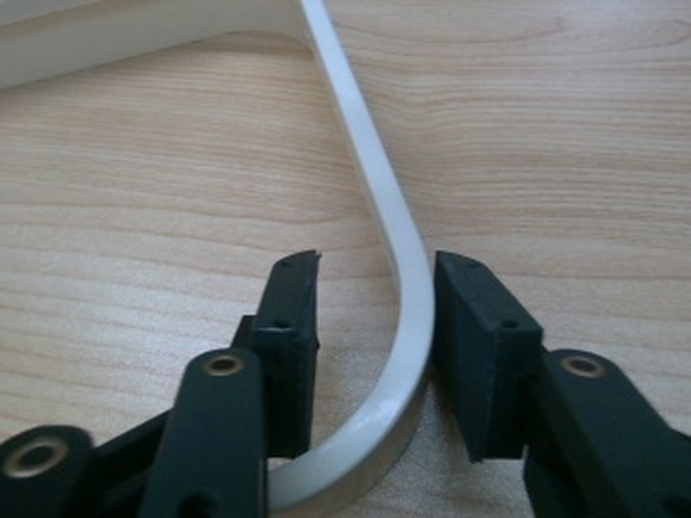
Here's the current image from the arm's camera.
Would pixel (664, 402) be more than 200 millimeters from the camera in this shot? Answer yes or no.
no
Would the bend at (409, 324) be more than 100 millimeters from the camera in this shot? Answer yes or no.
no
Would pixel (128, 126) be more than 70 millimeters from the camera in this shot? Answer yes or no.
yes
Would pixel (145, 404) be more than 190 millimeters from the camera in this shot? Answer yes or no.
no
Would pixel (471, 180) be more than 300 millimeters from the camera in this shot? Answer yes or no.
no
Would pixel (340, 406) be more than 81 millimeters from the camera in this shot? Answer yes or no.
yes
